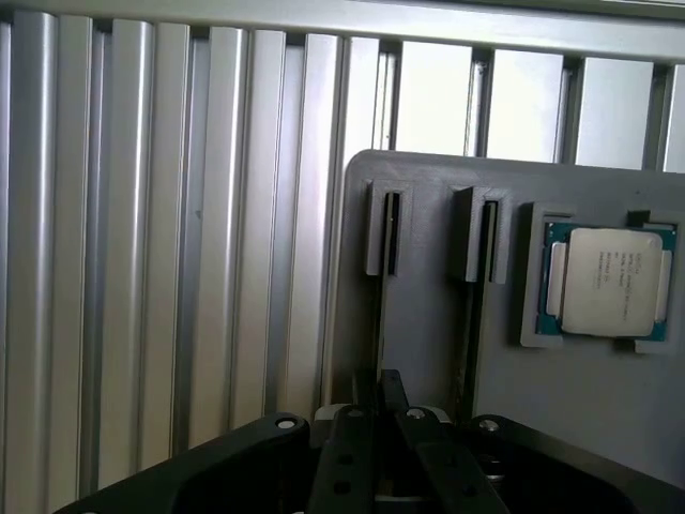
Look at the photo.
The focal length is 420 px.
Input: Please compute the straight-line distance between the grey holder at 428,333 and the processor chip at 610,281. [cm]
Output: Approximately 7.3 centimetres.
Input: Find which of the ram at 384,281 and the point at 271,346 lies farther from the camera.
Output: The point at 271,346, I'd say.
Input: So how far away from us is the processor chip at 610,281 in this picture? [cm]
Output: It's roughly 16.3 centimetres from the lens.
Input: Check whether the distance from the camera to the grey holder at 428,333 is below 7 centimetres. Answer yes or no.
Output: No
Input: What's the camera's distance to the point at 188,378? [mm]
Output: Around 184 millimetres.
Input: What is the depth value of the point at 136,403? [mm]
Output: Around 183 millimetres.
